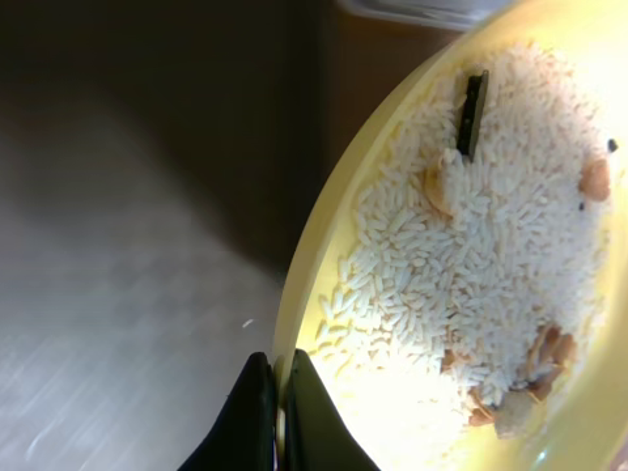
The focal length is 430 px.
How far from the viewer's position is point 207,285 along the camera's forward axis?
0.201m

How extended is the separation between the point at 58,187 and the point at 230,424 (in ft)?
0.461

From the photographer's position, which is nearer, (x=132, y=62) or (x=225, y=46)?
(x=132, y=62)

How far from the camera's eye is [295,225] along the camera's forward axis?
0.736 ft

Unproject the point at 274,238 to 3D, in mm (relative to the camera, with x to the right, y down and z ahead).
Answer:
(-21, 2, 218)

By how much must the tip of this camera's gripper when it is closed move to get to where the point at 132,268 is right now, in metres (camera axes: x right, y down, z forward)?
(-0.070, -0.020, 0.086)

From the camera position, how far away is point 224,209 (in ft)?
0.659

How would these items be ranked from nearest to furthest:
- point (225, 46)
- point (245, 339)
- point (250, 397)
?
point (250, 397) < point (225, 46) < point (245, 339)

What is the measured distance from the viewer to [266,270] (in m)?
0.218

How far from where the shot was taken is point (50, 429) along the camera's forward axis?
0.543 ft

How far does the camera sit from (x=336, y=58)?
227 millimetres

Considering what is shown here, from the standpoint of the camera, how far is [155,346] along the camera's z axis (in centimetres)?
19.0

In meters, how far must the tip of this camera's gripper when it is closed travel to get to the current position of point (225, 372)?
0.128

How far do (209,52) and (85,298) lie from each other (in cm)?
12.1

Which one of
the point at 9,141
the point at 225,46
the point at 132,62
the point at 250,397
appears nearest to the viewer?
the point at 250,397

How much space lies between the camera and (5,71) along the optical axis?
0.145m

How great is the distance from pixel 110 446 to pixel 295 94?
189 mm

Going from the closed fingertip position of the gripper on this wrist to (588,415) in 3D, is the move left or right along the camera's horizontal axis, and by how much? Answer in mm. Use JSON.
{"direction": "right", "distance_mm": 120}

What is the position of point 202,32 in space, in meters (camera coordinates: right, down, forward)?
(-0.050, -0.091, 0.184)

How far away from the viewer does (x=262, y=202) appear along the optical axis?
0.695 ft

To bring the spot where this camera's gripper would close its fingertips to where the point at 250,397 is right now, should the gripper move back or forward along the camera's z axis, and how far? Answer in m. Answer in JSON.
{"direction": "back", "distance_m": 0.023}

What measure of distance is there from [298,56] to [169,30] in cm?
6.6

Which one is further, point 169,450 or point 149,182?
point 169,450

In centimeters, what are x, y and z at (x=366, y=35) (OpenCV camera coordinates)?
(2.8, -11.0, 23.7)

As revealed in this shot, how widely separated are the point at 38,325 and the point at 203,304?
0.070 metres

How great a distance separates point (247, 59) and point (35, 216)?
117 millimetres

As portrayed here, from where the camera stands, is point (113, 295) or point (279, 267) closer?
point (113, 295)
